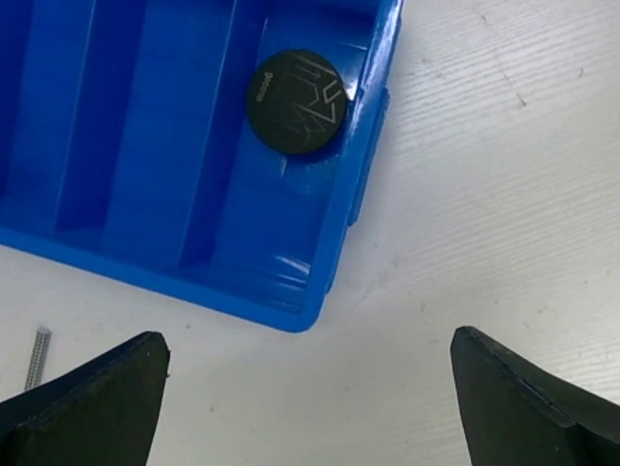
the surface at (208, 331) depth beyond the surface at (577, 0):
5.7 centimeters
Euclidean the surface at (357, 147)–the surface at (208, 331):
18.5 centimeters
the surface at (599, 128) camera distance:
34.0 centimeters
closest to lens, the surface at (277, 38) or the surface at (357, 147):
the surface at (357, 147)
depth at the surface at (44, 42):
39.7 centimeters
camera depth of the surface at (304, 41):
36.5 centimeters
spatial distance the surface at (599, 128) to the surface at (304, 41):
19.3 centimeters
